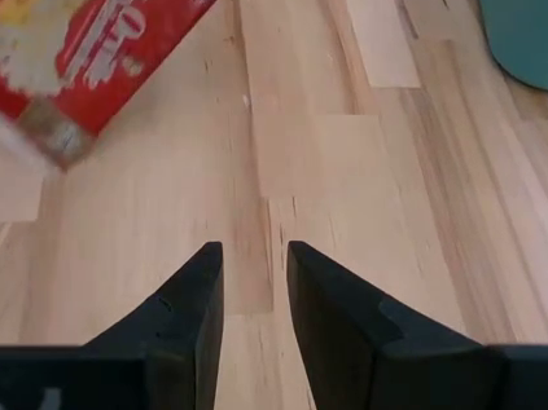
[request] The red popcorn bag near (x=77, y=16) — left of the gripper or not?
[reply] yes
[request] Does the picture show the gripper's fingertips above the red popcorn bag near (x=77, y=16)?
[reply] no
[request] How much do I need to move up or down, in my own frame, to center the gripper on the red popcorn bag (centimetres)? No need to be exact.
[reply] 6 centimetres up
